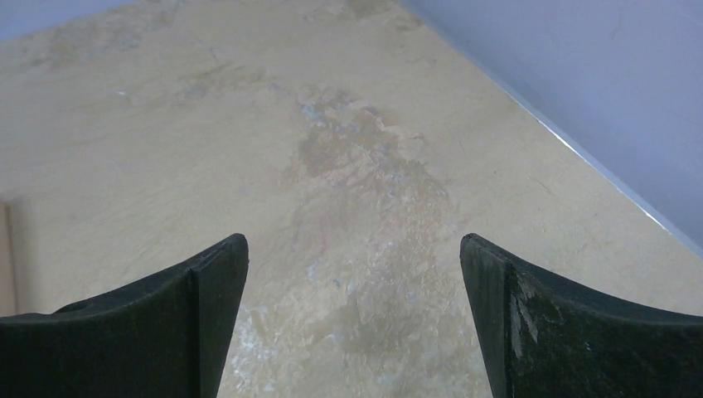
Prompt: Tell me the distance from the viewpoint to point (420, 110).
Response: approx. 299 millimetres

Prompt: farther from camera: point (84, 106) or point (615, 256)?
Response: point (84, 106)

Prompt: how far past point (270, 356) is point (254, 78), depth-wise
Response: approx. 120 millimetres

